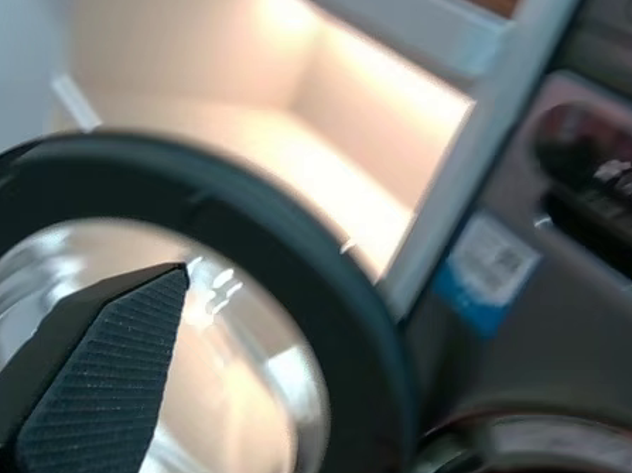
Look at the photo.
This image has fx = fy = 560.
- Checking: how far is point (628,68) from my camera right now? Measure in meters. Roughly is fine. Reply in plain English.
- The estimated depth of point (628,68) from the camera is 0.30 meters.
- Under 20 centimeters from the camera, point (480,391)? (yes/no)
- no
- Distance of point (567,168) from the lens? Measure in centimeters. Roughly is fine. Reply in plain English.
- From the lens, point (567,168) is about 33 centimeters away.
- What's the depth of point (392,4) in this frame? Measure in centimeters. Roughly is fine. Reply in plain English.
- The depth of point (392,4) is 36 centimeters.
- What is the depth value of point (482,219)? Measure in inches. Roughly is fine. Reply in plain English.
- Point (482,219) has a depth from the camera of 15 inches.
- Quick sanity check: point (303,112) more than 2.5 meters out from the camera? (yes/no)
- no
